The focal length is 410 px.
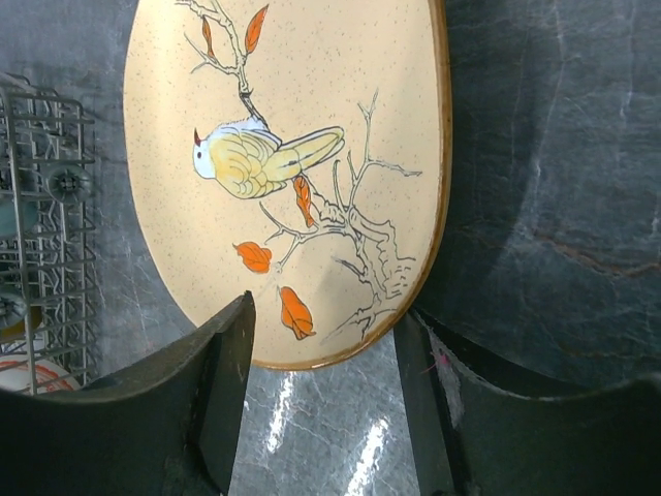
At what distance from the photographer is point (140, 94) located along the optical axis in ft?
0.72

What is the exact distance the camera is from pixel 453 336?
0.10 meters

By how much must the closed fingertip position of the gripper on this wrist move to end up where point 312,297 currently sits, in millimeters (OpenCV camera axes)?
(-5, -1, 20)

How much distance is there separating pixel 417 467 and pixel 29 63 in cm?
53.0

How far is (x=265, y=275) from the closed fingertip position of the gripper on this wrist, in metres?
0.05

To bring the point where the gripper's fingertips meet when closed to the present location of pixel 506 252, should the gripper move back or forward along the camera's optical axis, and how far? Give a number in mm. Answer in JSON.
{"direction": "back", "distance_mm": 22}

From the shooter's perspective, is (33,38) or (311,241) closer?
(311,241)

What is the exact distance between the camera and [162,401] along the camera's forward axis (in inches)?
2.59

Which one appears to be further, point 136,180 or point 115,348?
point 115,348

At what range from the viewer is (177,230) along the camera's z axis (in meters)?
0.22

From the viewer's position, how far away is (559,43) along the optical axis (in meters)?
0.11

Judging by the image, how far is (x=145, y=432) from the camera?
0.06m

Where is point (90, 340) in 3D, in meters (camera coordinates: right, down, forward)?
(-0.241, 0.093, 0.405)

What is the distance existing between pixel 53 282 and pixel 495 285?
496 millimetres

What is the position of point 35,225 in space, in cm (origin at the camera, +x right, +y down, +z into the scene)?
(-34.3, -2.7, 46.7)

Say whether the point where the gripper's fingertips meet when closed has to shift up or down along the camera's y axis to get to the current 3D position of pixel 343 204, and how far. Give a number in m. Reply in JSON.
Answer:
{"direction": "up", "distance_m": 0.038}

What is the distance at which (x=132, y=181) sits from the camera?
23.1cm

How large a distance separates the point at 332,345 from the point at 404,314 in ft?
0.12

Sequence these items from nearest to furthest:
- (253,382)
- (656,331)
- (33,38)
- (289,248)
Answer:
1. (656,331)
2. (289,248)
3. (253,382)
4. (33,38)

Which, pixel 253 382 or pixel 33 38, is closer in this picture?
pixel 253 382

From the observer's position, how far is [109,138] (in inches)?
12.33

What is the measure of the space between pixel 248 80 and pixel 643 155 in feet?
0.50

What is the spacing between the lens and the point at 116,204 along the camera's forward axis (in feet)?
1.06

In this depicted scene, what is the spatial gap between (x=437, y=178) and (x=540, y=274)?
0.142ft

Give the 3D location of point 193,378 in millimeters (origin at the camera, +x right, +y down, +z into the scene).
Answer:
(-27, 26, 80)

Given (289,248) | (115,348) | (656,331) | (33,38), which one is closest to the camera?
(656,331)

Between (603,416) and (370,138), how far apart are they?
11.8 centimetres
